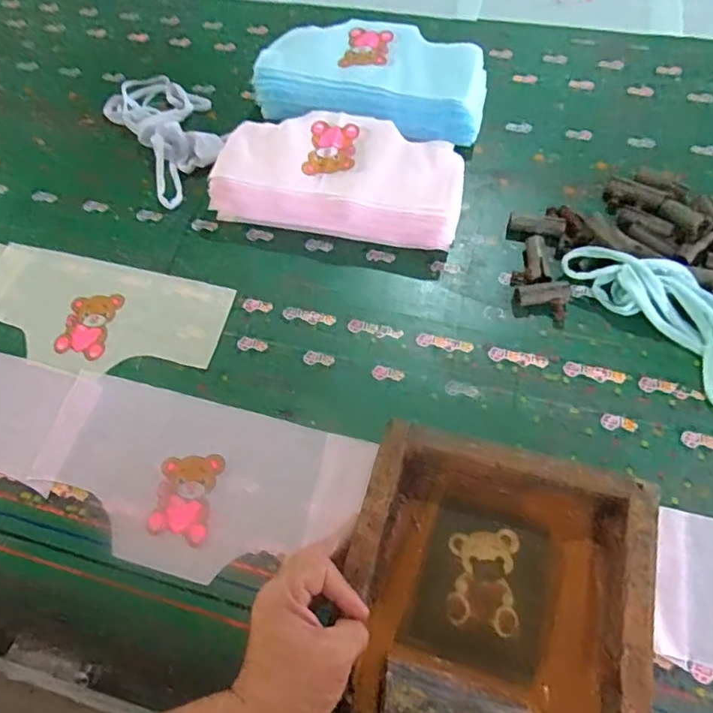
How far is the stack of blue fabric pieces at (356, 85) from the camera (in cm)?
74.4
